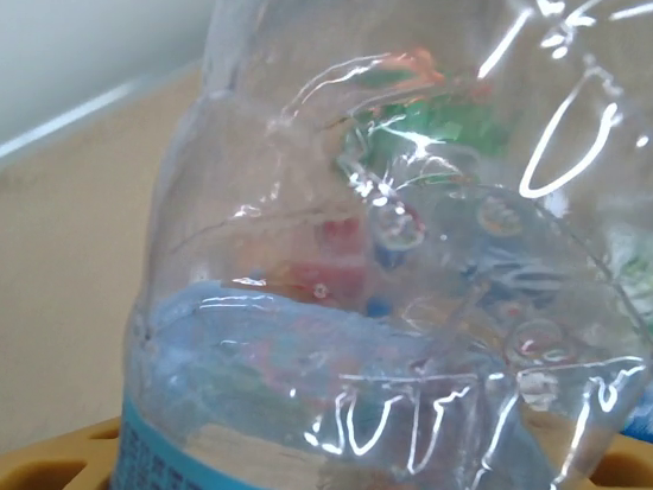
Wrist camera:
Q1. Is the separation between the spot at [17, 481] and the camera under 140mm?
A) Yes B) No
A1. A

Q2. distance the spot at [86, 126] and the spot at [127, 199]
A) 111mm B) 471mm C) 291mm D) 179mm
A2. A

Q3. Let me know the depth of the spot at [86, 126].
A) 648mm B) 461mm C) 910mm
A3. B

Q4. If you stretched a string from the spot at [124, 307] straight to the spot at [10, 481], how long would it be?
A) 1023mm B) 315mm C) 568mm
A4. B

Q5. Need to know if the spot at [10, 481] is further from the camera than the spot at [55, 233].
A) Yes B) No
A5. B

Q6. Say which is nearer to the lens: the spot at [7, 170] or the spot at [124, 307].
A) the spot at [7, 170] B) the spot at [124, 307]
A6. B

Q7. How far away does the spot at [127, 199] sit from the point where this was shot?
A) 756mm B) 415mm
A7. B

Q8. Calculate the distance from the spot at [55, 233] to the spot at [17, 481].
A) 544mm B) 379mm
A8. B

